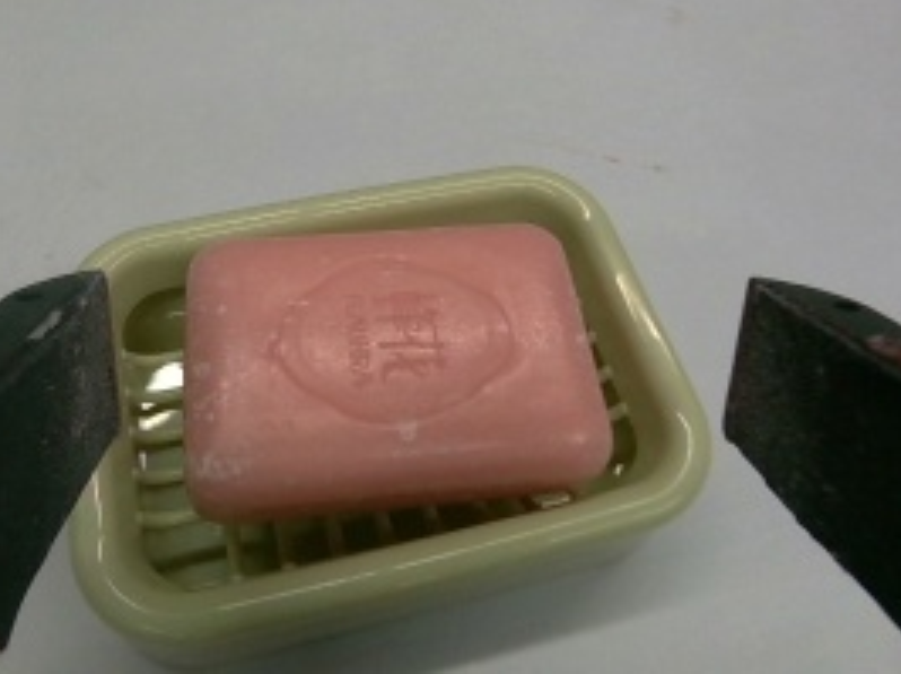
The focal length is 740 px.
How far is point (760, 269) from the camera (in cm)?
20.1
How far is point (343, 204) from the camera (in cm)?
16.6
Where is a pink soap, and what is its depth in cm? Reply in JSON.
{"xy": [391, 377], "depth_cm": 13.0}
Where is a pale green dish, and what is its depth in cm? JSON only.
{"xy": [215, 594], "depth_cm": 12.4}
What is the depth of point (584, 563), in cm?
14.9
